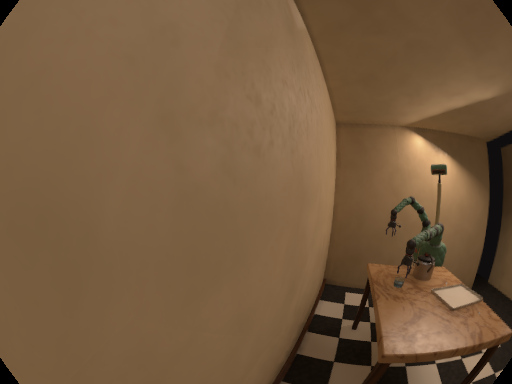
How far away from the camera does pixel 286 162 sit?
0.556 meters

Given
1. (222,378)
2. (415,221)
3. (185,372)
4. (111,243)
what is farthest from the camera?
(415,221)

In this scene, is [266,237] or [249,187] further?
[266,237]

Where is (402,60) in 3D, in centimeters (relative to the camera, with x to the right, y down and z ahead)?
(119.5, -107.3, 87.5)

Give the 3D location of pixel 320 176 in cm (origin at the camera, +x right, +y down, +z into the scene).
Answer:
(43.7, -10.5, 118.9)

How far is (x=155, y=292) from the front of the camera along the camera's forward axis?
0.181m

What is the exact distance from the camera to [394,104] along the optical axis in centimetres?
157.5

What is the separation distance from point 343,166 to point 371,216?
0.854m

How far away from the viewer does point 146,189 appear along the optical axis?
0.572 feet

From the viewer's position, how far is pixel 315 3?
0.640m

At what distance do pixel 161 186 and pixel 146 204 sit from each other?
28mm

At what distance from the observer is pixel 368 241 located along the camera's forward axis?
7.502 ft

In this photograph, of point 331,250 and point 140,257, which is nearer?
point 140,257

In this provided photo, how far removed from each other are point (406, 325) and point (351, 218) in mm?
2038

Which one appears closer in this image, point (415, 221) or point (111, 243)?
point (111, 243)

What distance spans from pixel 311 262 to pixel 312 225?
33.4 cm

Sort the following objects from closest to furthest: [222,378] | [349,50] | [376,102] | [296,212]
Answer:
1. [222,378]
2. [296,212]
3. [349,50]
4. [376,102]

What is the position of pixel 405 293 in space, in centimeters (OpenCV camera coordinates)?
(101.5, 68.9, 81.6)

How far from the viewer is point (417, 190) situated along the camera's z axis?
6.369 feet

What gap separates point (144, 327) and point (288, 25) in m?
1.014

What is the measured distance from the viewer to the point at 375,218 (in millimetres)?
2257

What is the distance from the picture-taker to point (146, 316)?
0.163 meters

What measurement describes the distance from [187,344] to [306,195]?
745 mm
